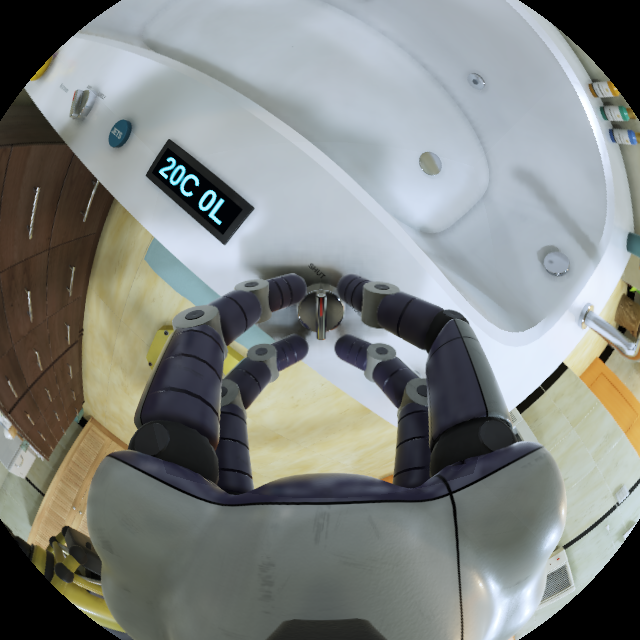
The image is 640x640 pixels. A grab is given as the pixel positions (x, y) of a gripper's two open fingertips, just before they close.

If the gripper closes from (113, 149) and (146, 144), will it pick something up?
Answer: No

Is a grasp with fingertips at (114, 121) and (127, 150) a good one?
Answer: Yes

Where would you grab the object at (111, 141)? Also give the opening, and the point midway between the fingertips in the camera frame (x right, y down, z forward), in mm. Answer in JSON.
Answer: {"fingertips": [[112, 156], [131, 111]], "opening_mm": 55, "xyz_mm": [-218, -204, 116]}

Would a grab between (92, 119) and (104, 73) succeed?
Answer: No

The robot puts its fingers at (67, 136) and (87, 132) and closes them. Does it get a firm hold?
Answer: No

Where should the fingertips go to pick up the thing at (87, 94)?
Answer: [[79, 128], [93, 81]]

